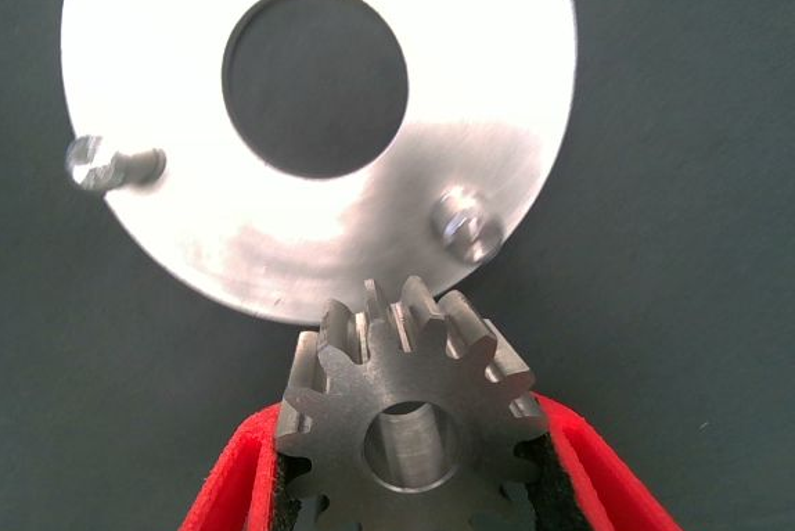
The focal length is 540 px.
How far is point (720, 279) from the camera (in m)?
0.16
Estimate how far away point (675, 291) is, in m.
0.16
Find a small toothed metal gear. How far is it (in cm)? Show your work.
Pixel: (427, 452)
Opposite edges: (319, 332), (485, 511)
Size in pixels = √((485 - 319)² + (511 - 332)²) = 244 px
Actual size ≈ 3.9 cm
Depth = focal length × actual size / size in pixels = 540 × 3.9 / 244 = 8.6 cm
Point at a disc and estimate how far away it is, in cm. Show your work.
Pixel: (270, 240)
Opposite edges: (79, 134), (561, 134)
Size in pixels = 561 - 79 = 482 px
Actual size ≈ 13.3 cm
Depth = focal length × actual size / size in pixels = 540 × 13.3 / 482 = 14.9 cm
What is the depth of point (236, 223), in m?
0.15
